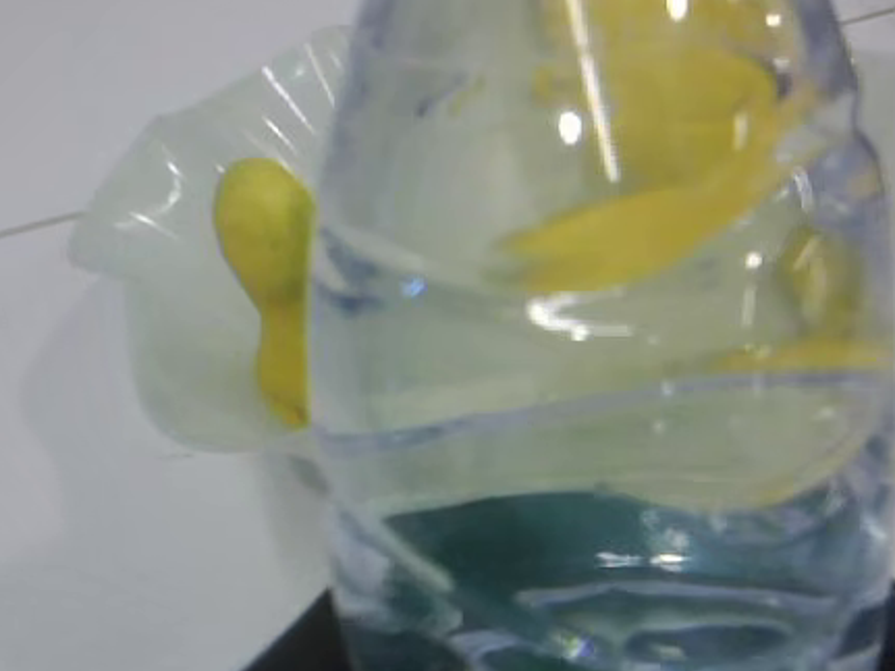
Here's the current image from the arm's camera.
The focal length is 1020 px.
The distance from the fingertips to the bottle at column 601, row 350 is 15.6cm.
